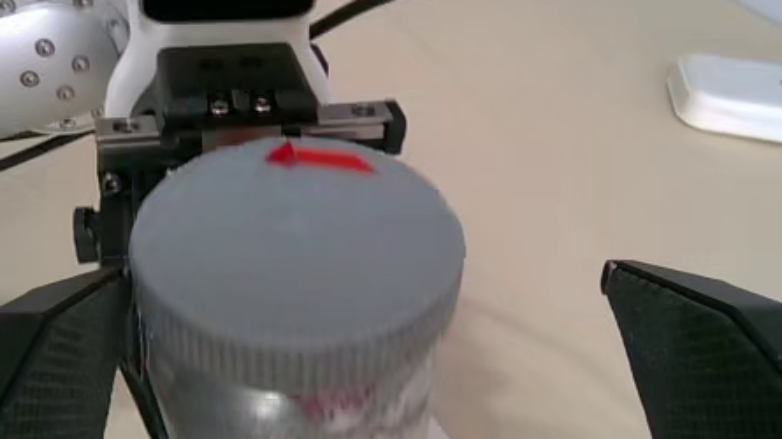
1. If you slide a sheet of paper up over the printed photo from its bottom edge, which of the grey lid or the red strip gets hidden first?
the grey lid
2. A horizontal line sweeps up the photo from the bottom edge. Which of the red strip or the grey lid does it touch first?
the grey lid
